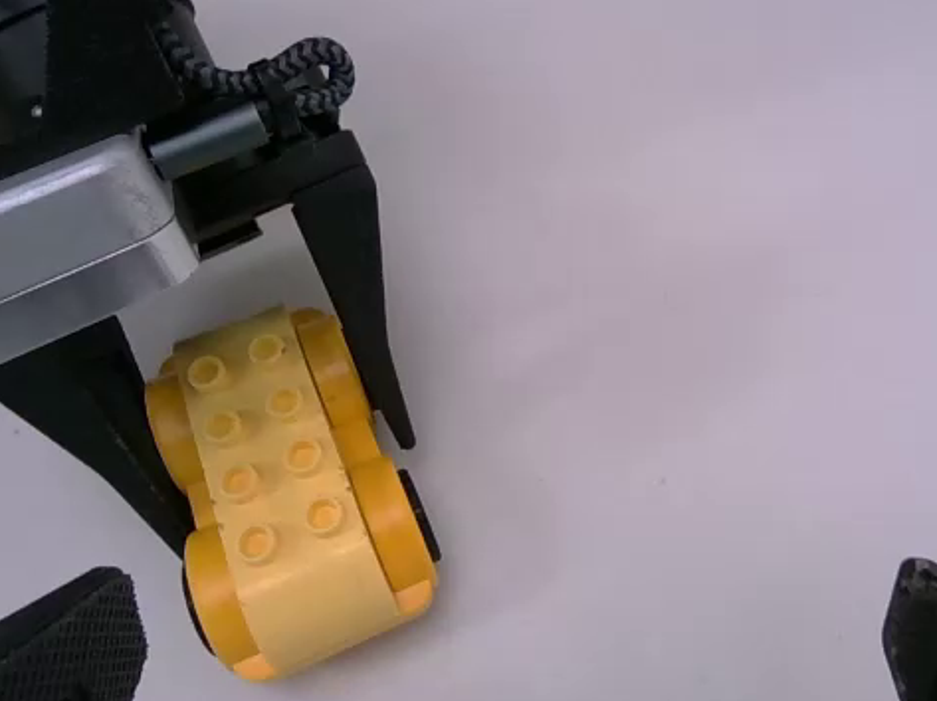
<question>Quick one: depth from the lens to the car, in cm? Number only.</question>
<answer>19.1</answer>
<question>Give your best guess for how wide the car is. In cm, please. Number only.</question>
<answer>4.9</answer>
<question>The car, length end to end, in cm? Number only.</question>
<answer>9.0</answer>
